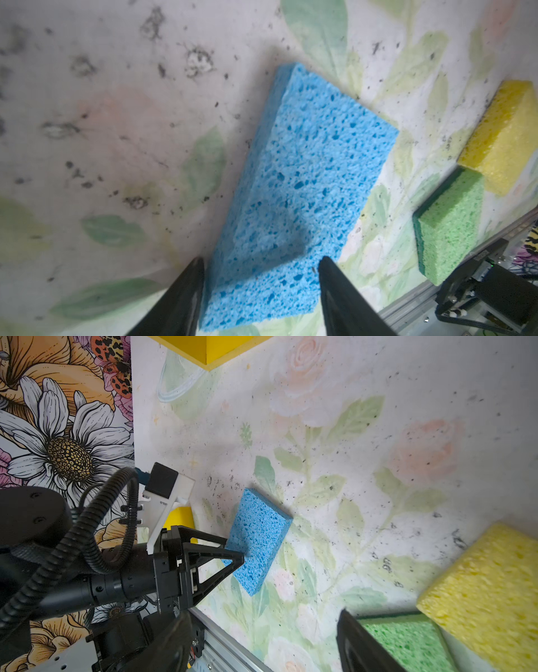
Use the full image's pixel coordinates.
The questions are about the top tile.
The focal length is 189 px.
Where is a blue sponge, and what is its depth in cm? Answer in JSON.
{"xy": [302, 180], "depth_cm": 8.5}
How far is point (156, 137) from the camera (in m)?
0.07
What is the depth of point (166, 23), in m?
0.06
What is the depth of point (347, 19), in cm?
8.7
